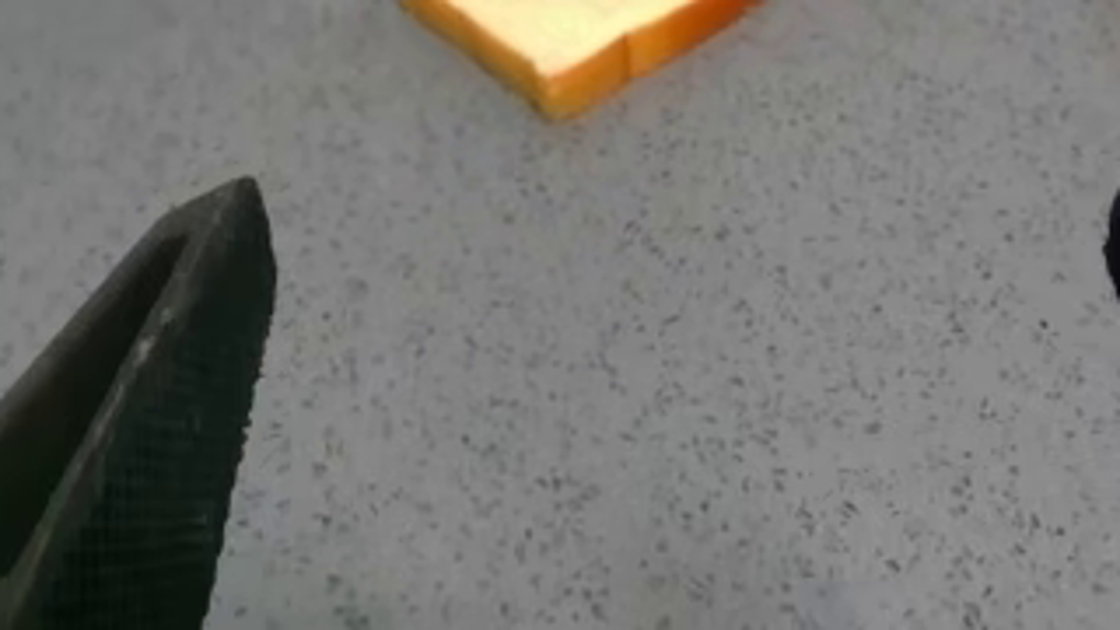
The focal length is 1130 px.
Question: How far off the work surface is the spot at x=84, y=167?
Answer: 0.0 inches

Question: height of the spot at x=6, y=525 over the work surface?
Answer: 7.6 inches

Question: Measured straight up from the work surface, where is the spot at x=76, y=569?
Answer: 7.6 inches

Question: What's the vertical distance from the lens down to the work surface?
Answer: 10.3 inches

